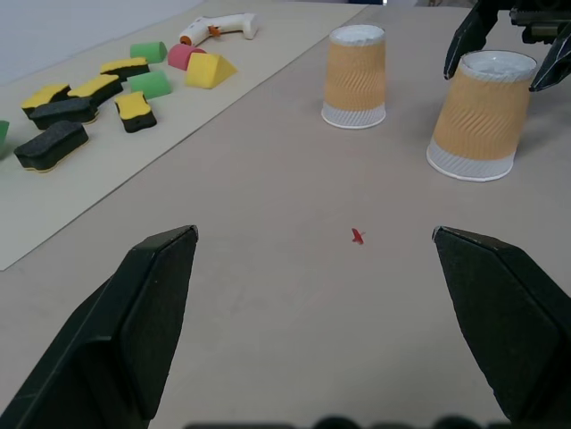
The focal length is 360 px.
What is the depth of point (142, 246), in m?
0.080
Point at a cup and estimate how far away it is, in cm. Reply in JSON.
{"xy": [473, 147], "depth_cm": 27.8}
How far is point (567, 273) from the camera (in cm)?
21.7
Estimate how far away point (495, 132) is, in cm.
26.7
